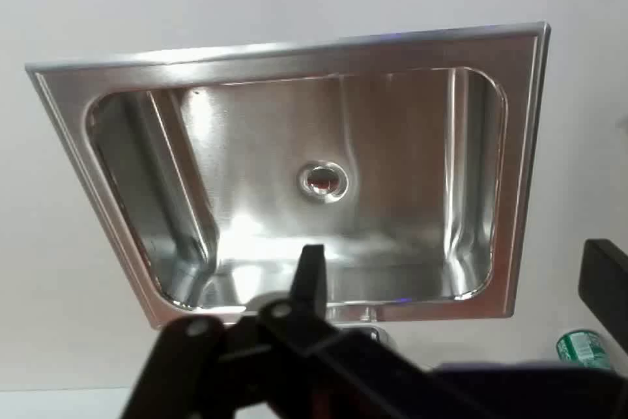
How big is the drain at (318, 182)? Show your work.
Real size ≈ 6.6 cm
Endpoints: (298, 182), (347, 182)
Apparent size = 347 - 298 = 49 px
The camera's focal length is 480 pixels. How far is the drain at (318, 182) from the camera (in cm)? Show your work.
Depth = focal length × real size / apparent size = 480 × 6.6 / 49 = 64.7 cm
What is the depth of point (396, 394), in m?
0.079
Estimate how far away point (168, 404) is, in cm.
8.3
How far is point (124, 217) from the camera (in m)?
0.540
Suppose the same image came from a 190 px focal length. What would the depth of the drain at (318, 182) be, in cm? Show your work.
Depth = focal length × real size / apparent size = 190 × 6.6 / 49 = 25.6 cm
